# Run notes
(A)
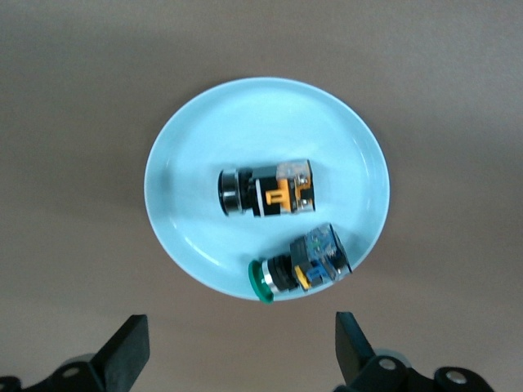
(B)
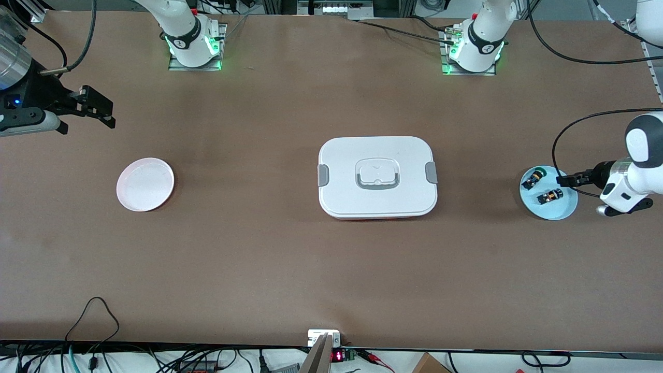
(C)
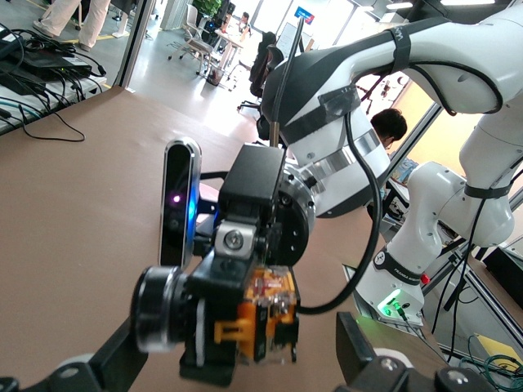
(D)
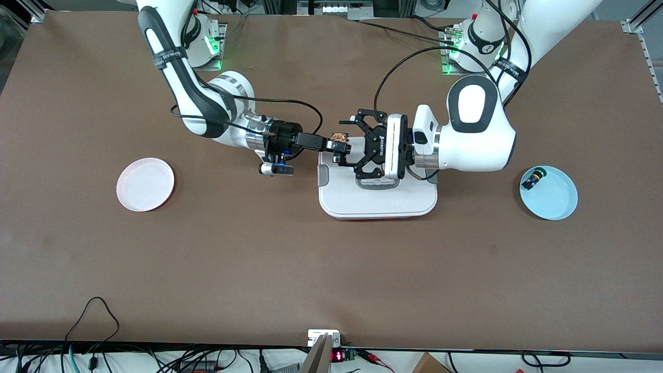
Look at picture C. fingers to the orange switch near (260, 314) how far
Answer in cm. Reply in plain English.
Measured at the fingertips, my distance to the orange switch near (260, 314) is 2.4 centimetres.

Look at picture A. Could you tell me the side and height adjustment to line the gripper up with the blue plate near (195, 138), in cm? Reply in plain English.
To point right at the blue plate near (195, 138), I need to shift 4.2 centimetres to the left and 10.2 centimetres up.

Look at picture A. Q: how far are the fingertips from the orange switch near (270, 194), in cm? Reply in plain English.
Straight-line range from the fingertips to the orange switch near (270, 194): 8.7 centimetres.

